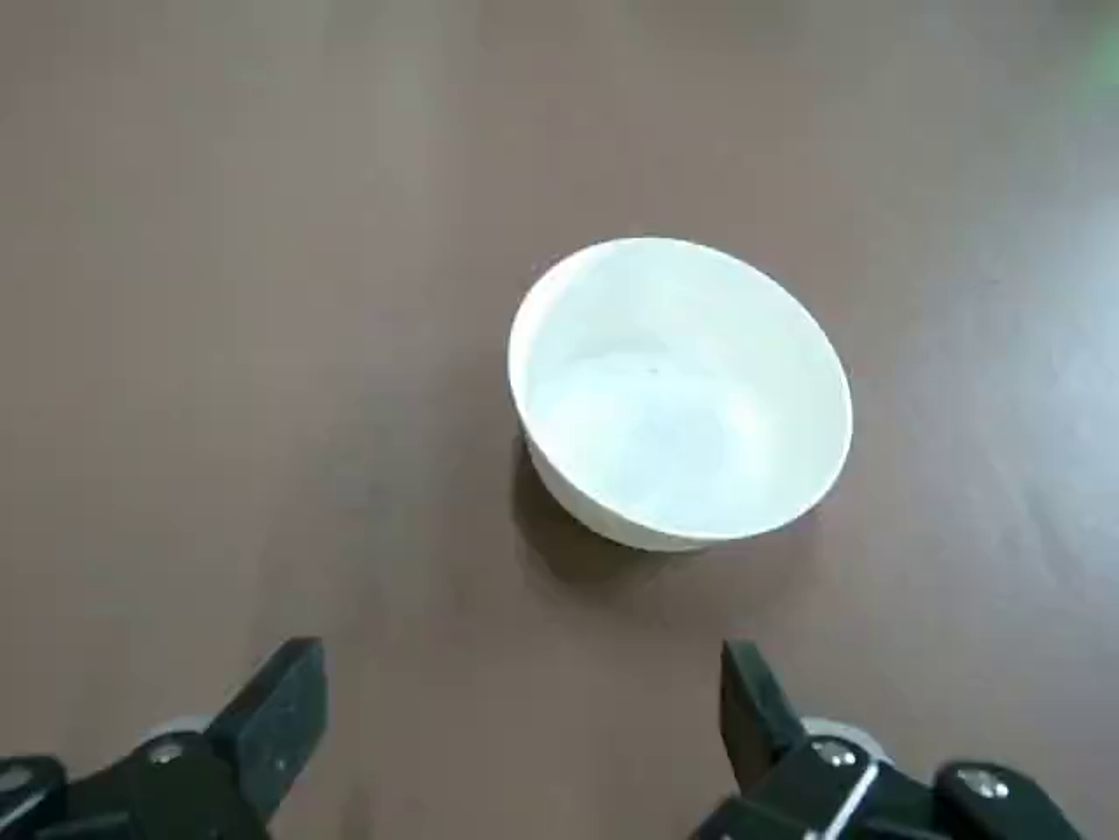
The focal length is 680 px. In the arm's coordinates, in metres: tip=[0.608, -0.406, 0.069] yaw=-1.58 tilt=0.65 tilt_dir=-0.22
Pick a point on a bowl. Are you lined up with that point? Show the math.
Bowl: pixel (681, 415)
Going straight down, the gripper lands at: (507, 689)
Error right in the image ≈ 0.060 m
Error up in the image ≈ 0.098 m
Image right, in the arm's axes = (cos(yaw), sin(yaw)) = (cos(-1.58), sin(-1.58)) = (-0.009, -1.000)
Image up, in the arm's axes = (-sin(yaw), cos(yaw)) = (1.000, -0.009)
Move = error right × image right + error up × image up = 0.060 × (-0.009, -1.000) + 0.098 × (1.000, -0.009) = (0.097, -0.061) m
New position = tip + move = (0.608, -0.406) + (0.097, -0.061) = (0.705, -0.467) m
Distance to move = √(0.097² + (-0.061)²) = 0.115 m
Lined up (within 0.02 m)? 0.115 ≥ 0.02, so no
